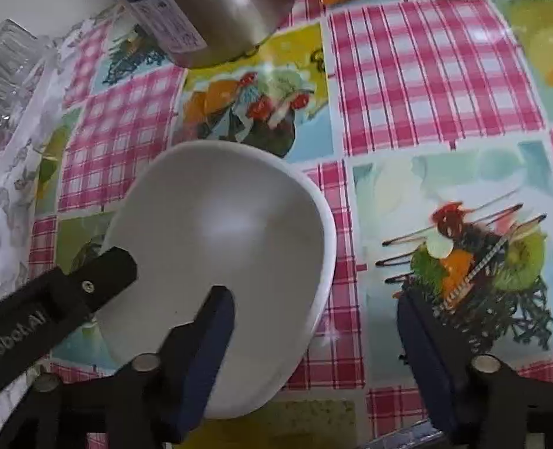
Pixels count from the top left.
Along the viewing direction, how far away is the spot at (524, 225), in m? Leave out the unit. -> 0.152
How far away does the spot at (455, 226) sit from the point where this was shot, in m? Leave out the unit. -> 0.165
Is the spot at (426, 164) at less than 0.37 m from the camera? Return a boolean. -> true
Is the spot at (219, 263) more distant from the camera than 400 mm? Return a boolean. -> false
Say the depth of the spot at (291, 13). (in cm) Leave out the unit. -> 24.9
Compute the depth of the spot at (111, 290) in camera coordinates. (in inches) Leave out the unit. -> 5.6
